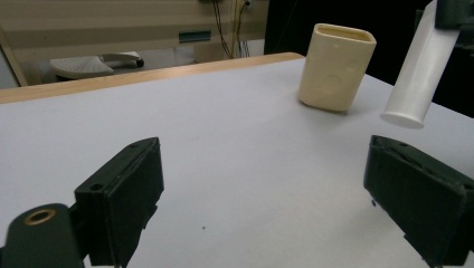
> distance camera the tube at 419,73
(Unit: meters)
0.159 m from the camera.
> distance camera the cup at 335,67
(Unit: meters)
0.331 m from the camera.
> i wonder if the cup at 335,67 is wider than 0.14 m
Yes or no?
No.
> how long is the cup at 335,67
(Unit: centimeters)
Approximately 13.1 cm.
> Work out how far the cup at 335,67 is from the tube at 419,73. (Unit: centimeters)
About 18.0 cm.
